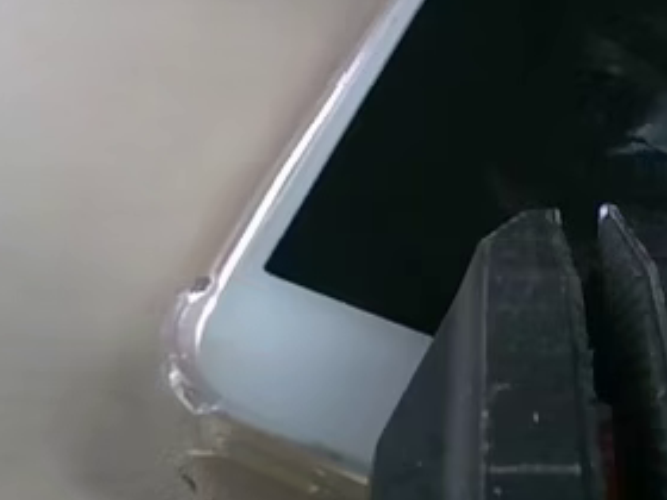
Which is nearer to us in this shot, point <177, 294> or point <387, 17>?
point <177, 294>
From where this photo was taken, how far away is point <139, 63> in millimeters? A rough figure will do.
122 millimetres
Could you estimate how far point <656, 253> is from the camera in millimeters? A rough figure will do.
82 millimetres
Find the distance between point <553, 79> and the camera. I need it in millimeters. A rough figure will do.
119 millimetres
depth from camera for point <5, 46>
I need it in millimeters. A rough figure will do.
123 millimetres
